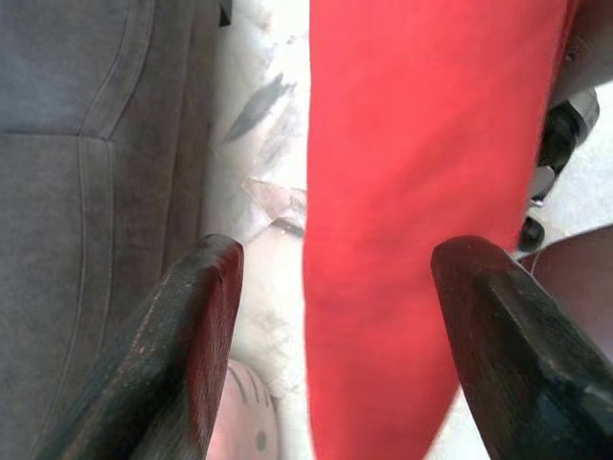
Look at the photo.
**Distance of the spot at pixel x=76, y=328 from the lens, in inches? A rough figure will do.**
19 in

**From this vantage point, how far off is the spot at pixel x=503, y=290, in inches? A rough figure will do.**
3 in

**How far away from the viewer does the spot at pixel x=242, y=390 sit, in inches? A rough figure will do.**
25 in

